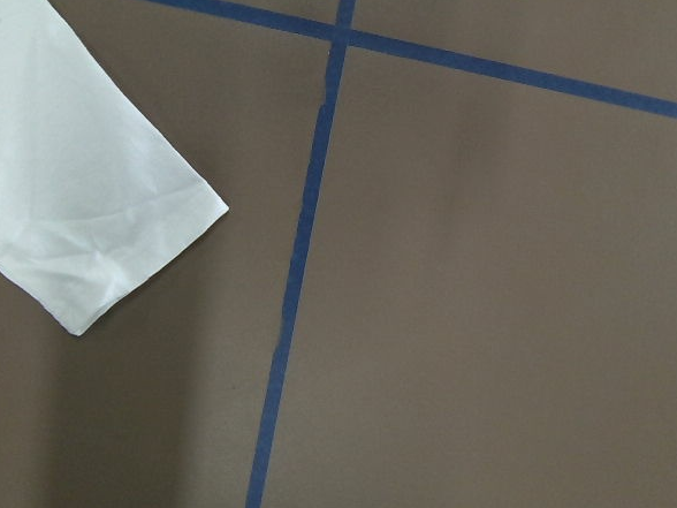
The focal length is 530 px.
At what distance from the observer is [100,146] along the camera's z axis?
32.8cm

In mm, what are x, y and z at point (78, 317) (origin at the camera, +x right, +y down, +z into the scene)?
(-160, 39, 330)

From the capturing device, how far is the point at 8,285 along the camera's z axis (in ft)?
1.08

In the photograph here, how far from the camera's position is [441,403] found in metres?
0.36

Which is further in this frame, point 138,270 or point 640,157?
point 640,157

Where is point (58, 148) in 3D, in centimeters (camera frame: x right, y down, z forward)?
(-17.1, -6.4, 32.7)

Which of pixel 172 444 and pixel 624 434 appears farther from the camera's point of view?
pixel 624 434

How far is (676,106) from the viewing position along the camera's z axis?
356mm

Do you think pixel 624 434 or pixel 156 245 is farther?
pixel 624 434

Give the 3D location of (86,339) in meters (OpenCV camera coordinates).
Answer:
(-0.158, 0.054, 0.336)

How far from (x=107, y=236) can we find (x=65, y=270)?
3.3cm

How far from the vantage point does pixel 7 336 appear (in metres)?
0.33

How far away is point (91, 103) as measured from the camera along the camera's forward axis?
1.069 ft

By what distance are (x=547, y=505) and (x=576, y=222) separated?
0.648 ft

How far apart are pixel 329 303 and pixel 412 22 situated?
0.612 feet

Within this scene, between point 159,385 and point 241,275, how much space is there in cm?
8.7

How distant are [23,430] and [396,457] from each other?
0.788 feet

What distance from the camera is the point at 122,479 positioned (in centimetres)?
34.3

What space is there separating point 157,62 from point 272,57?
70 mm

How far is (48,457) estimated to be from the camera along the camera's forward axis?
0.34 metres

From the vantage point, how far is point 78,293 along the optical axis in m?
0.33
